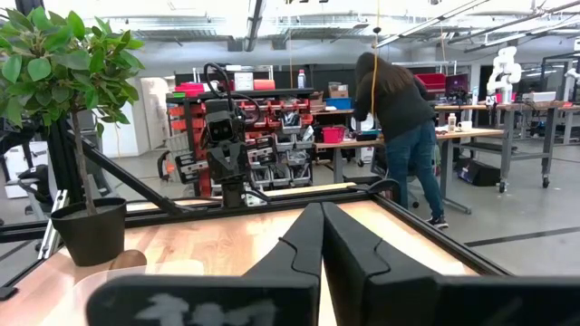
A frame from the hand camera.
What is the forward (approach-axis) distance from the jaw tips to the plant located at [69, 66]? 12.3 in
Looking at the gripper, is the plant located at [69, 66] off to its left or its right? left
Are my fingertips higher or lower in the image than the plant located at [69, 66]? lower
